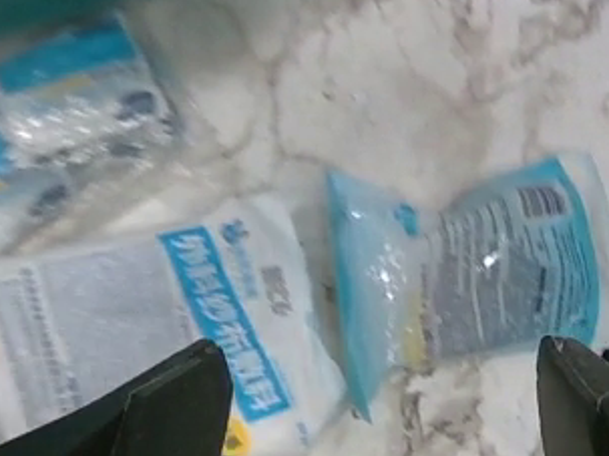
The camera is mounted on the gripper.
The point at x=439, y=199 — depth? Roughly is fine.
In camera coordinates, the point at x=439, y=199 has a depth of 340 millimeters.

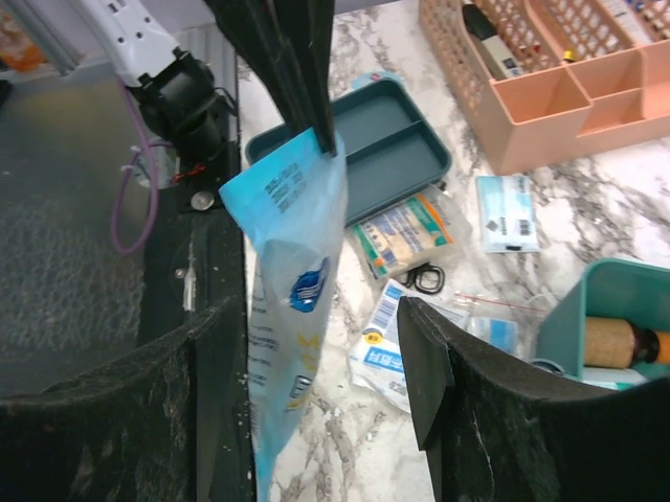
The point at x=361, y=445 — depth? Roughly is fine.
In camera coordinates, the point at x=361, y=445 has a depth of 382 millimeters.

